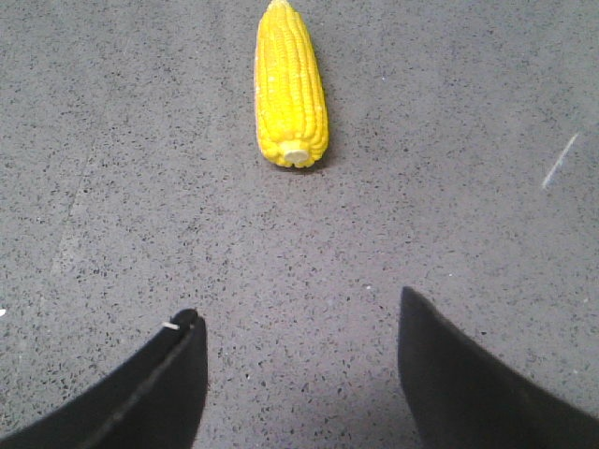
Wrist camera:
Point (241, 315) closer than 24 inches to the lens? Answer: yes
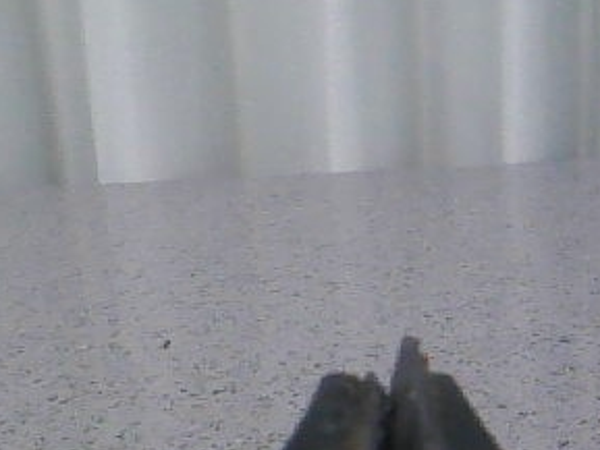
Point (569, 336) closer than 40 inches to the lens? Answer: yes
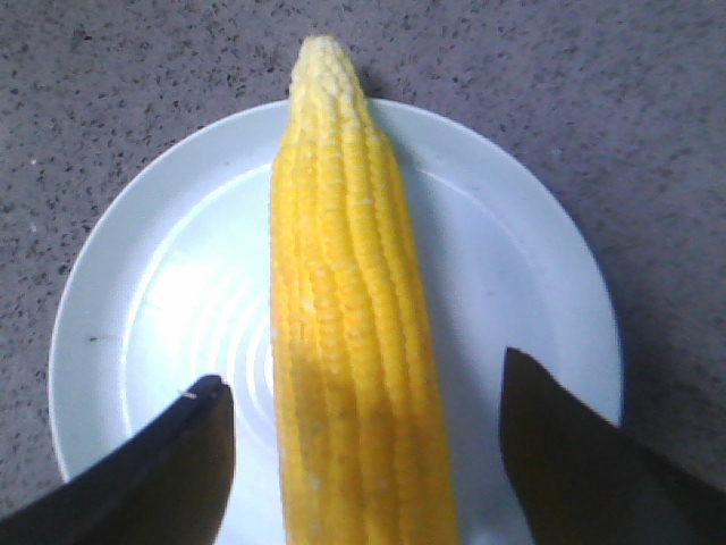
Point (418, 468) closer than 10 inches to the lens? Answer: yes
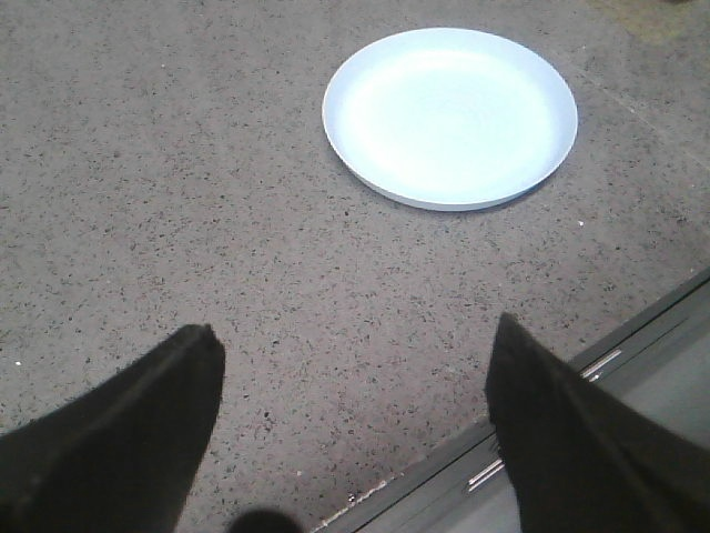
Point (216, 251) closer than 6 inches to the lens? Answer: no
